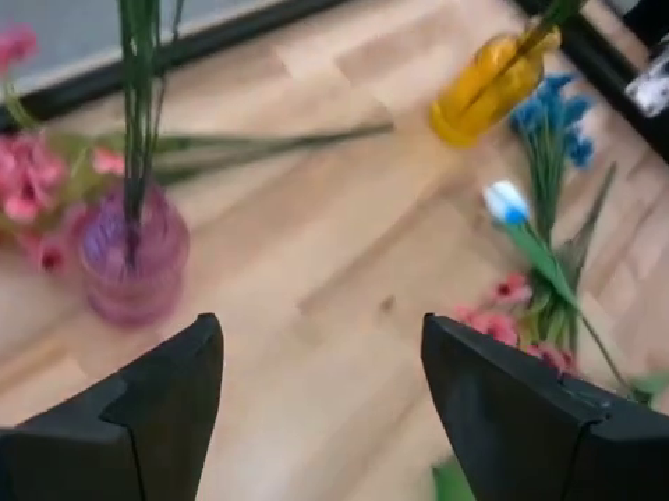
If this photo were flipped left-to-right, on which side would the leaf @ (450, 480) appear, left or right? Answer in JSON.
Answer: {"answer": "left"}
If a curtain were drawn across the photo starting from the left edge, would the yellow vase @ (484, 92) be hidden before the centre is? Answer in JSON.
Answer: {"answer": "no"}
